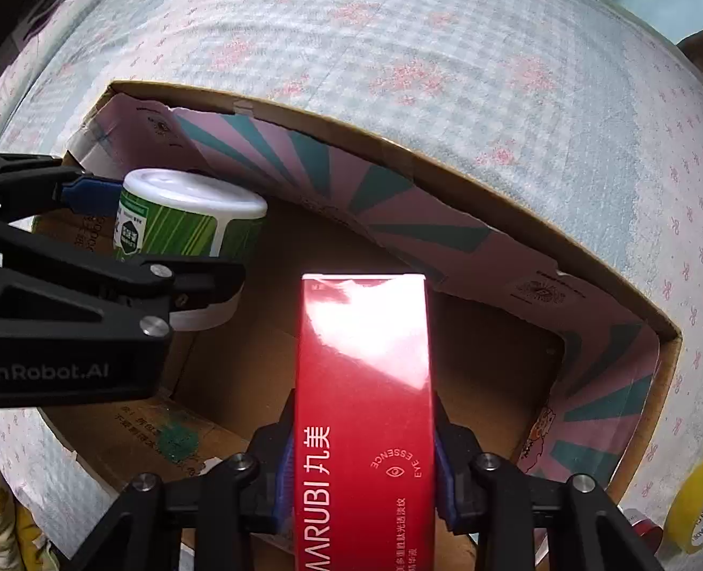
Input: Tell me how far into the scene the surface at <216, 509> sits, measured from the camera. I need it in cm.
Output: approximately 5.4 cm
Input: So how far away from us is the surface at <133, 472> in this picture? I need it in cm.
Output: approximately 10.5 cm
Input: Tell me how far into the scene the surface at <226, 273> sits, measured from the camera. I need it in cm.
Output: approximately 11.3 cm
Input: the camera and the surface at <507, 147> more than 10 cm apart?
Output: yes
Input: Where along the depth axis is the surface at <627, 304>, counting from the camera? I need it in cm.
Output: approximately 9.3 cm
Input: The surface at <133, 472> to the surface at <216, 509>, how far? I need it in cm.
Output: approximately 9.2 cm
